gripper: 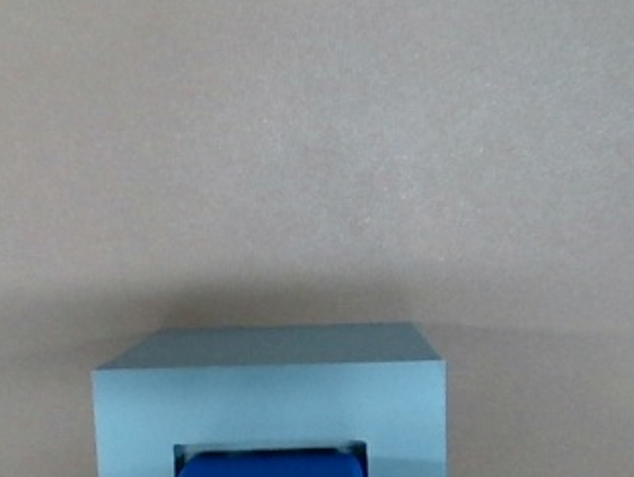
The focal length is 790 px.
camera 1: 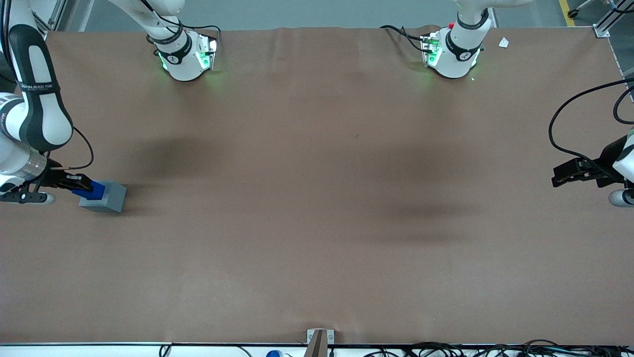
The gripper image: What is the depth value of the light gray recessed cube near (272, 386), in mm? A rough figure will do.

199

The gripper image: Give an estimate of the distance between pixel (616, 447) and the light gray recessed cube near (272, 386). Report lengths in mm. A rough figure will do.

147

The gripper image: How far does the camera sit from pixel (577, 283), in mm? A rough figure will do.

276

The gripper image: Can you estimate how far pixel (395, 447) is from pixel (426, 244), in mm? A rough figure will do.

95

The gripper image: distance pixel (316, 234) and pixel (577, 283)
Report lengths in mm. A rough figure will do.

93

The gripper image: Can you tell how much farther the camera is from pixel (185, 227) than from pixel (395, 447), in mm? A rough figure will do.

78

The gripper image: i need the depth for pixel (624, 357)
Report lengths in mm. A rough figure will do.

276

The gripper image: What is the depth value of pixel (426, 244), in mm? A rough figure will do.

276

